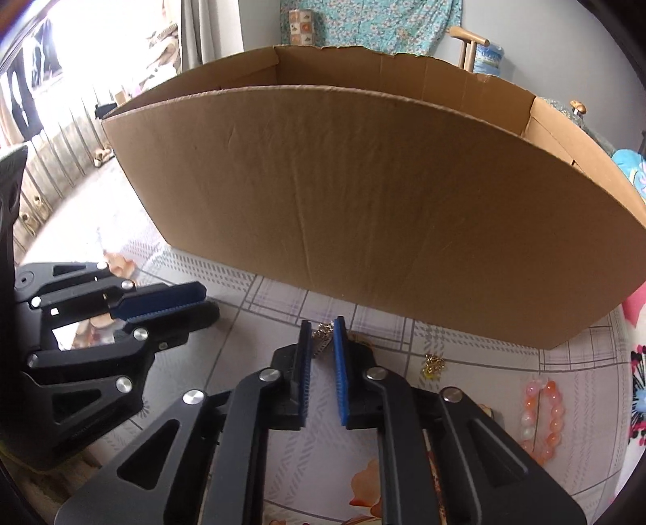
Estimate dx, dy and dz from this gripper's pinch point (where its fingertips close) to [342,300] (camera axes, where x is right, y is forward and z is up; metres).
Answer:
(0.012, 0.013, 0.017)

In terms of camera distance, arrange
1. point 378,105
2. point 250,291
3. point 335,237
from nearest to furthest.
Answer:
point 378,105 < point 335,237 < point 250,291

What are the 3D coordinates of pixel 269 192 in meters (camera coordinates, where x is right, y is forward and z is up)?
(-0.019, 0.086, 0.027)

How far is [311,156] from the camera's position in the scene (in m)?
0.067

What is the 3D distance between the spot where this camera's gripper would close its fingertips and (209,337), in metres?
0.066

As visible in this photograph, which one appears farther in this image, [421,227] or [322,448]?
[322,448]

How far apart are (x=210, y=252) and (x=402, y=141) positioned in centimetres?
13.5

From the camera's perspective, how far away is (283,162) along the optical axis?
0.238 feet

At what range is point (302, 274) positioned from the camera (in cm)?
13.1

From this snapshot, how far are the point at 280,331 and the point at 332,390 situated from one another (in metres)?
0.043

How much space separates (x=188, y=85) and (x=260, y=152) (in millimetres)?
139

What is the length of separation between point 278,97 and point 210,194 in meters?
0.061

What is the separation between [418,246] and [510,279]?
0.139 feet

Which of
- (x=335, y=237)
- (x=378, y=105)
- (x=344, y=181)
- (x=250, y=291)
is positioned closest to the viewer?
(x=378, y=105)

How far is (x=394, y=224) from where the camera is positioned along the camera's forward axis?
7.9cm

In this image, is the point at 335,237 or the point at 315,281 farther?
the point at 315,281

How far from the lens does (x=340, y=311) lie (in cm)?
13.9

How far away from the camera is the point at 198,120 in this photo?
0.066 m

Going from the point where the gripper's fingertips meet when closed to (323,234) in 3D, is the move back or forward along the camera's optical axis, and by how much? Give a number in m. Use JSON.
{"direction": "back", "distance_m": 0.032}

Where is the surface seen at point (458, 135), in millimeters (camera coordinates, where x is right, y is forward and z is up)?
(32, 45, 31)

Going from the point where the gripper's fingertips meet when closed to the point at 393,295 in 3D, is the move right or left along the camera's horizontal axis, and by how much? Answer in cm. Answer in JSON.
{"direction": "right", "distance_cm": 3.5}

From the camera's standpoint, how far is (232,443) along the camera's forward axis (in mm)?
47

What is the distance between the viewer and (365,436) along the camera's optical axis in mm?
99

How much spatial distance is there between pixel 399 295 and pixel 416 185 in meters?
0.065

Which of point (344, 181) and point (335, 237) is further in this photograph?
point (335, 237)

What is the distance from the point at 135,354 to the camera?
0.261 ft

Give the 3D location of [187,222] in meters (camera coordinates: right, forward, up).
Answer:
(-0.078, 0.129, 0.026)
